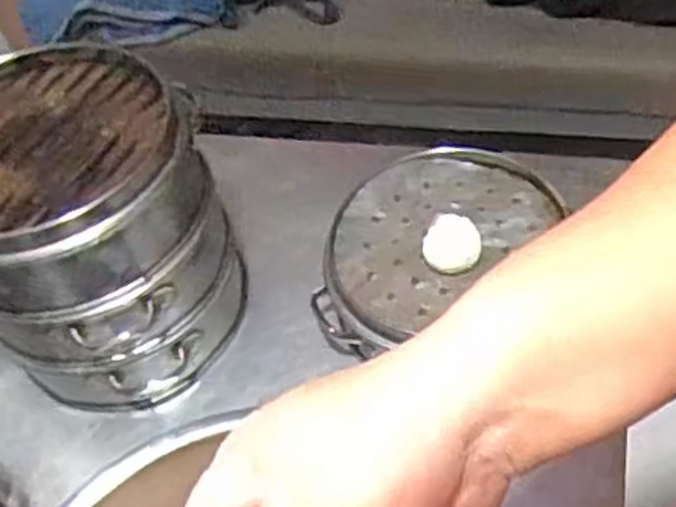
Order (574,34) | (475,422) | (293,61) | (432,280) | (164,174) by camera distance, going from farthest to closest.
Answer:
(293,61), (574,34), (432,280), (164,174), (475,422)

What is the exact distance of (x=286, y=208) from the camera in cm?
82.6

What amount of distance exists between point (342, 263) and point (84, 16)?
4.154ft

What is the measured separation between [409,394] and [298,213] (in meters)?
0.552

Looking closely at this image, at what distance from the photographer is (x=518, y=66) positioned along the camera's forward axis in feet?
5.310

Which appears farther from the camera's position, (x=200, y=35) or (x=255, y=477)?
(x=200, y=35)

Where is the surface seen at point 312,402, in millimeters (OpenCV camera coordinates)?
(-8, 49, 288)

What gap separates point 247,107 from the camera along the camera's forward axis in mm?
1882

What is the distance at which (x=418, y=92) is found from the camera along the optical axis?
1.720 meters

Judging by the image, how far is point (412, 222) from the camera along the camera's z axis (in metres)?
0.696

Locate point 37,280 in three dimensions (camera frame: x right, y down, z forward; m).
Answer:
(-0.195, 0.018, 0.606)

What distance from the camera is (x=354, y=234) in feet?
2.263

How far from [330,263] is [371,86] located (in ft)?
3.690

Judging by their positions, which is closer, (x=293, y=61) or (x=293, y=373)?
(x=293, y=373)

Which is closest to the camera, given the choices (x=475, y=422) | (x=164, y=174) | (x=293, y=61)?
(x=475, y=422)

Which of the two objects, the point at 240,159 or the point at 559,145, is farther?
the point at 559,145

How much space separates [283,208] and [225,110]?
3.708 feet

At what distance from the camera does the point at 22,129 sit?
2.159 ft

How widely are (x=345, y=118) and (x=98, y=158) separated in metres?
1.253

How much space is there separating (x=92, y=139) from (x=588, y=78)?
3.877 feet

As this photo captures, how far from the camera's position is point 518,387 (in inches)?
10.99

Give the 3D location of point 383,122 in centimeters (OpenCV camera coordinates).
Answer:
(9.7, -27.1, 182.5)

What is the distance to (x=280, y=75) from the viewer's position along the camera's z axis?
5.825 feet
